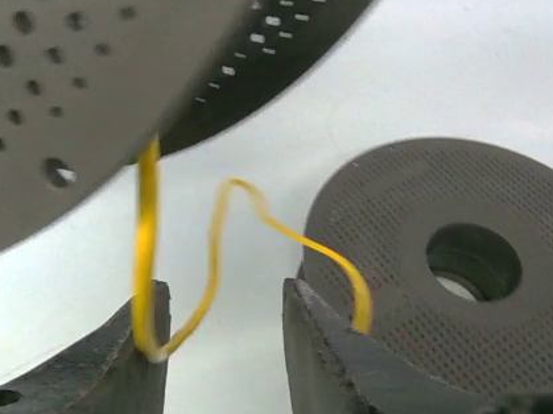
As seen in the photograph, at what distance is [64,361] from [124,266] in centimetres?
31.4

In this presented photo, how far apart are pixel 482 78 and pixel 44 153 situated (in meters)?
0.55

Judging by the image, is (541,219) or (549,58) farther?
(549,58)

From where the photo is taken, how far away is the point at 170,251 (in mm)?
403

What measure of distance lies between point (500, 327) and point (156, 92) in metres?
0.30

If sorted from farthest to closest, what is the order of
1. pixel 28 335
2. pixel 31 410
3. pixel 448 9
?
pixel 448 9, pixel 28 335, pixel 31 410

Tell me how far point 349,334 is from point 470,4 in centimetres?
60.9

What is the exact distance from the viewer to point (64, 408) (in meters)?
0.07

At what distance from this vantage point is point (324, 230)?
0.34 metres

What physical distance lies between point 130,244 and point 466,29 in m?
0.41

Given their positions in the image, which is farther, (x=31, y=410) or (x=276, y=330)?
(x=276, y=330)

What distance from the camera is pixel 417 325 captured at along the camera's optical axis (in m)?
0.31

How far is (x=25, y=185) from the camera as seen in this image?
0.06 m

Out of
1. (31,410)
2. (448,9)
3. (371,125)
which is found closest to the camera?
(31,410)

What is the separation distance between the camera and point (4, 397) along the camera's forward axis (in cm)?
7.0

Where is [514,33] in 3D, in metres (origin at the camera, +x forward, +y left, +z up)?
(0.600, -0.238, 0.175)

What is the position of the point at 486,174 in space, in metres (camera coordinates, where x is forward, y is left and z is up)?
(0.378, -0.134, 0.020)

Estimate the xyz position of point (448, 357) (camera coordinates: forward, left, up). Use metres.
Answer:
(0.297, -0.087, -0.078)

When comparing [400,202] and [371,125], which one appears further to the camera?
[371,125]

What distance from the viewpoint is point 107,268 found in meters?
0.39

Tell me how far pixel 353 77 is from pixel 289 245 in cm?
20.4

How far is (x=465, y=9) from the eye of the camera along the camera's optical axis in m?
0.62

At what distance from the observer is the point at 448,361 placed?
11.62 inches
